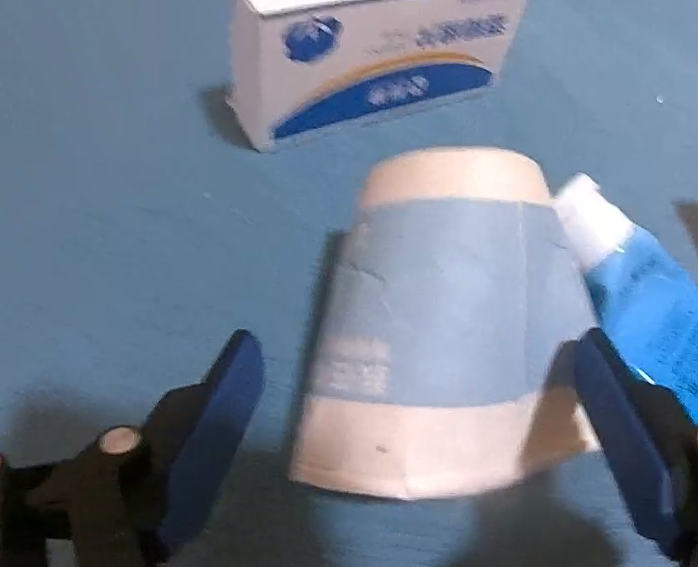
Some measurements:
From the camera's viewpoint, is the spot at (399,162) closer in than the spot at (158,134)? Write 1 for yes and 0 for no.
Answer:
1
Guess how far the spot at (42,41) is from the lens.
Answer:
about 20.1 centimeters
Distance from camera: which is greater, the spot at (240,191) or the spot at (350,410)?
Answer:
the spot at (240,191)
